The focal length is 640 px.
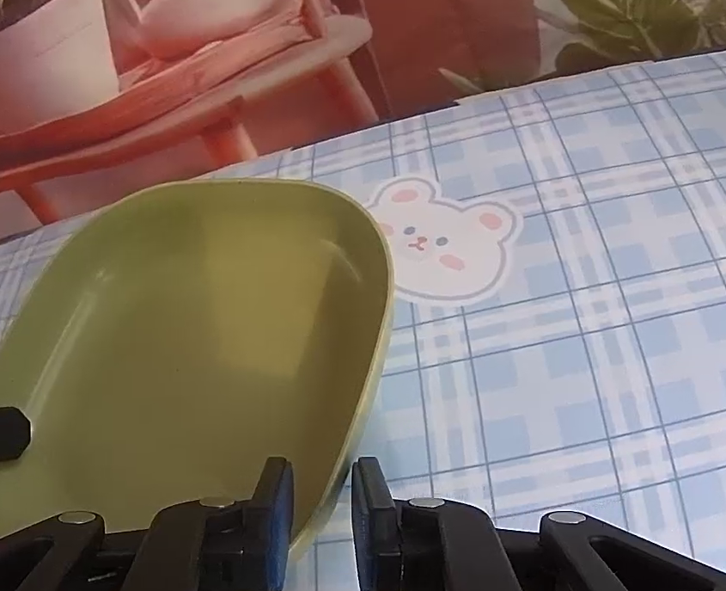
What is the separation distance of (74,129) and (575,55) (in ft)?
1.201

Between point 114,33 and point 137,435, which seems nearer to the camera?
point 137,435

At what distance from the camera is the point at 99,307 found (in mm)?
214

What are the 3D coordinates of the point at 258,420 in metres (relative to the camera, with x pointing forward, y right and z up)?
(0.181, -0.030, -0.036)

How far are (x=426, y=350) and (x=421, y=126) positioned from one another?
0.117 m

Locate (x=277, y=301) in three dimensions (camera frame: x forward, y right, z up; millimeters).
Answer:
(198, -27, -2)

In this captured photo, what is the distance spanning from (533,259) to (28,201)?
443 mm

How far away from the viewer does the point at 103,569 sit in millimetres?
78

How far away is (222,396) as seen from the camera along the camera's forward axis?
18.8cm

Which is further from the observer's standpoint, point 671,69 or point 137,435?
point 671,69

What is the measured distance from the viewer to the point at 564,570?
7.5cm

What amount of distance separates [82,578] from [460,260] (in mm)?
172

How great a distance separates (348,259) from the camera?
0.193 meters

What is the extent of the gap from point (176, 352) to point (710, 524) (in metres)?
0.169

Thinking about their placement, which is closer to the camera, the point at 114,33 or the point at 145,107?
the point at 114,33

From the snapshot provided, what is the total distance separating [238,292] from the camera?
20.4 cm

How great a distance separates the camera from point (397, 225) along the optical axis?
9.45 inches

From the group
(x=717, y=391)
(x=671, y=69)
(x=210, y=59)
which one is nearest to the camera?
(x=717, y=391)

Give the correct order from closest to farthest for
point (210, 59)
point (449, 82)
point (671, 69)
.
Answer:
point (671, 69) → point (210, 59) → point (449, 82)

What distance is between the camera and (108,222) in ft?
0.705

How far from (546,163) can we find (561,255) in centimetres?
4.6

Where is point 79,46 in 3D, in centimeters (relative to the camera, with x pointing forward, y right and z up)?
(37.5, -18.5, 16.8)

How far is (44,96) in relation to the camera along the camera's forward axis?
1.314ft
